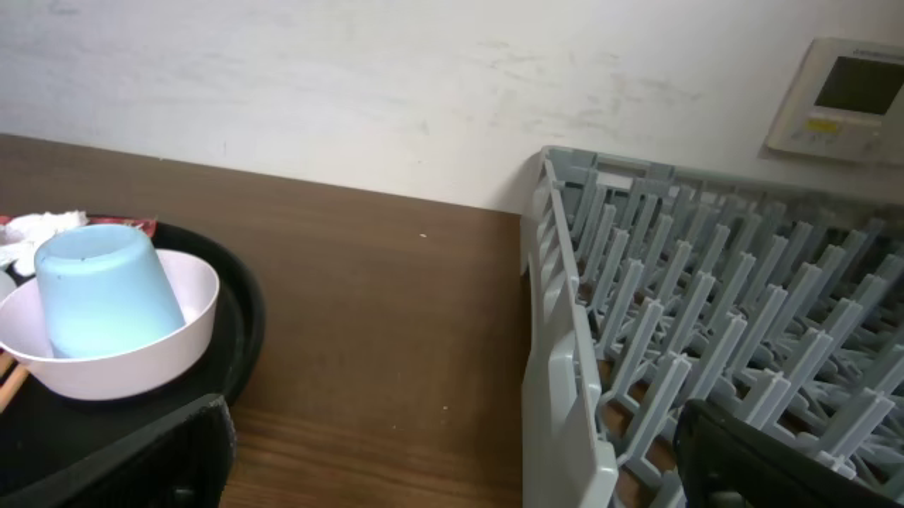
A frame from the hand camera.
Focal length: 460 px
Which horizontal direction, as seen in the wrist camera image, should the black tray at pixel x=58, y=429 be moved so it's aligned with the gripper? Right
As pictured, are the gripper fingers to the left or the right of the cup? Right
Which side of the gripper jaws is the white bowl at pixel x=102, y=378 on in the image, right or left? Left
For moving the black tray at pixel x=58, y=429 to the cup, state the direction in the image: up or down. Up
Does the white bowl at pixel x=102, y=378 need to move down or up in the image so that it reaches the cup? Up
